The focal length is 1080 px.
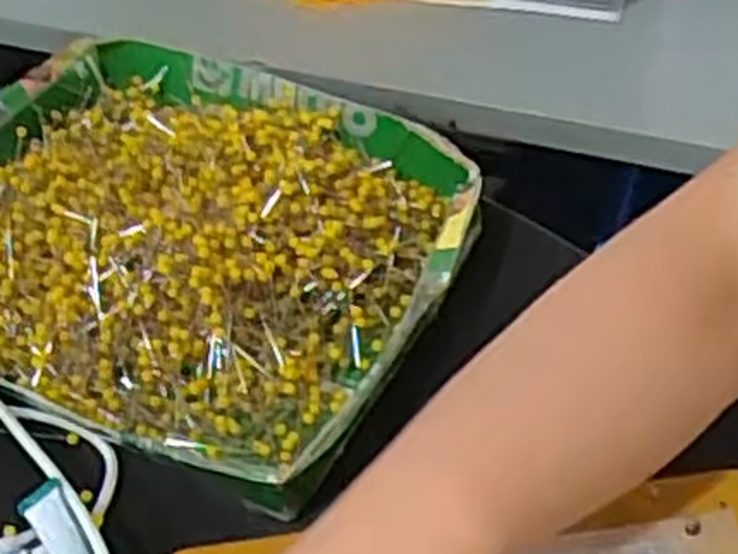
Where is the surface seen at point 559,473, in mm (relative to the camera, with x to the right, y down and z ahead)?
(58, 60, 328)

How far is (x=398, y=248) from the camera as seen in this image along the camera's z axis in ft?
1.716

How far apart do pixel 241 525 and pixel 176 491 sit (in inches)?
1.33

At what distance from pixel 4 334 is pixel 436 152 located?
0.228 meters

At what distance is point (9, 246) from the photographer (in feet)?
1.763

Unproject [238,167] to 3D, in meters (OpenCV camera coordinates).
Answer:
(-0.065, -0.054, 0.539)

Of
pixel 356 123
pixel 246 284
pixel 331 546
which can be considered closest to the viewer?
pixel 331 546

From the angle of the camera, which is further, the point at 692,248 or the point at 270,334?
the point at 270,334

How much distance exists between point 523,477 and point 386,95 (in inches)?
13.87

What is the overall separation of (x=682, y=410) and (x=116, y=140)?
355 mm

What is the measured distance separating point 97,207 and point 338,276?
0.128m

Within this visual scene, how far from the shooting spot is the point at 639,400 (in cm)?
33.6

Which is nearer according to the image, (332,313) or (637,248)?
(637,248)

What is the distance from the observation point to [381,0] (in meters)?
0.693

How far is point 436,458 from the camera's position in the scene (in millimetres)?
329

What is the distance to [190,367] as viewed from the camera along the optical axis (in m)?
0.502

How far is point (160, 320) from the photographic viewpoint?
506mm

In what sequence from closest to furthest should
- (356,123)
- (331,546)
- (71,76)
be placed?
(331,546) → (356,123) → (71,76)

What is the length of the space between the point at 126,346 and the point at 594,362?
257 mm

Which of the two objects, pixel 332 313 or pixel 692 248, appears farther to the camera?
pixel 332 313

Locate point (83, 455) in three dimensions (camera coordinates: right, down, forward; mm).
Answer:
(-130, 81, 494)

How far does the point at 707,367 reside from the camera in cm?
34.4

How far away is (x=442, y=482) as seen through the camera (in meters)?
0.326
